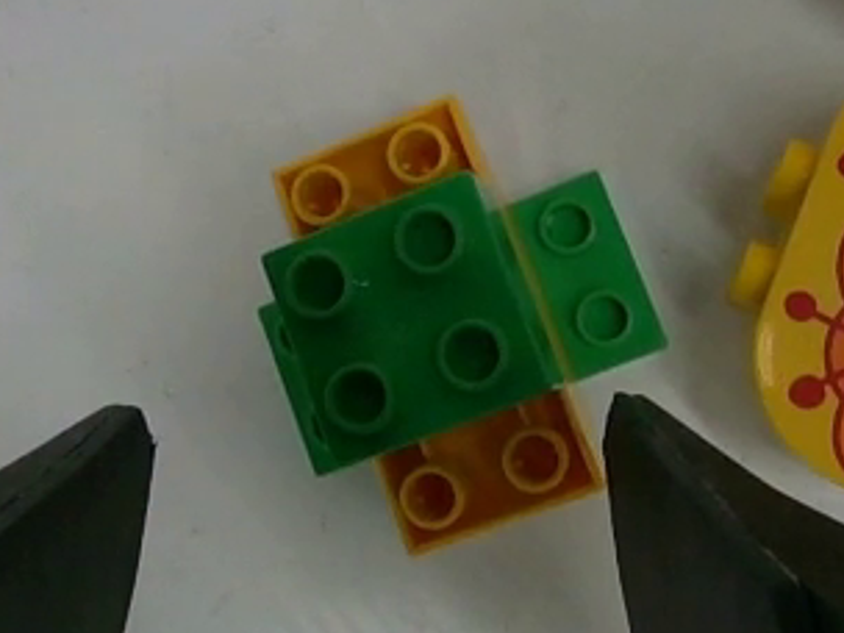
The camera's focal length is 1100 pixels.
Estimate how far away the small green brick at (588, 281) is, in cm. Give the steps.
True size ≈ 3.0 cm
Opposite edges: (553, 188), (620, 365)
Size in the image = sqrt((620 - 553)^2 + (365 - 188)^2) = 189 px
Depth = focal length * true size / size in the image = 1100 * 3.0 / 189 = 17.5 cm
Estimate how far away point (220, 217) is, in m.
0.202
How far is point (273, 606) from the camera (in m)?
0.195
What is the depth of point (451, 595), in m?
0.189
